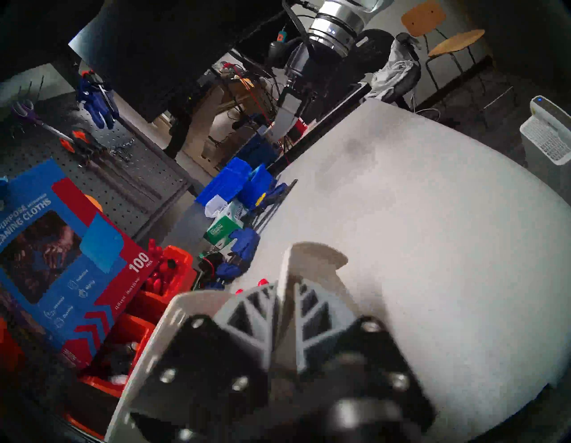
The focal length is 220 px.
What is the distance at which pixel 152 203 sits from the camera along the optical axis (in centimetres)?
59.3

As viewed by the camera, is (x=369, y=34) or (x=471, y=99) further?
(x=471, y=99)

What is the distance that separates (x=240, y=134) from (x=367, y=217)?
1.075 m

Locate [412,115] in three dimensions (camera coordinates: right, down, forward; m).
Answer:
(0.243, -0.201, 0.382)

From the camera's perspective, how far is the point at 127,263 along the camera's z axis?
0.948ft

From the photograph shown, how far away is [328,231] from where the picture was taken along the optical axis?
1.090 feet

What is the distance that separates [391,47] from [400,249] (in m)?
1.917

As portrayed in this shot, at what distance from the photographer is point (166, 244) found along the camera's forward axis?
1.736ft

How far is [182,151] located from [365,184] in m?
0.957

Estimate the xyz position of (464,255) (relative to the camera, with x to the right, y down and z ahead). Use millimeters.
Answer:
(150, 28, 163)

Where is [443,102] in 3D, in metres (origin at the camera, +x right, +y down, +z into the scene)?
(1.613, -1.210, 1.926)

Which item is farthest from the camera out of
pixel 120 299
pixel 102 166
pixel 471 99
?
pixel 471 99

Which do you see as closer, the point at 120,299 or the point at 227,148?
the point at 120,299

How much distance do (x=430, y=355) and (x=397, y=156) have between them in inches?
11.39

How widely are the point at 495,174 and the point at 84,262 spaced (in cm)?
48.1

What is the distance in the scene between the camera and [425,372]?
0.129m

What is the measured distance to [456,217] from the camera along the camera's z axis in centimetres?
19.1

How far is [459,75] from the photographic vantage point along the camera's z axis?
187.2 cm

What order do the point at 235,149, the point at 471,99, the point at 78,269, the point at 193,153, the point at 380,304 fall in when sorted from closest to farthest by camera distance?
1. the point at 380,304
2. the point at 78,269
3. the point at 193,153
4. the point at 235,149
5. the point at 471,99

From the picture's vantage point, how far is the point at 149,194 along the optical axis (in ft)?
1.973

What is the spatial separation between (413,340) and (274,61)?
411 mm

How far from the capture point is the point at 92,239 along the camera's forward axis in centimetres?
26.1

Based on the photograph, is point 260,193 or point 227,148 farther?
point 227,148
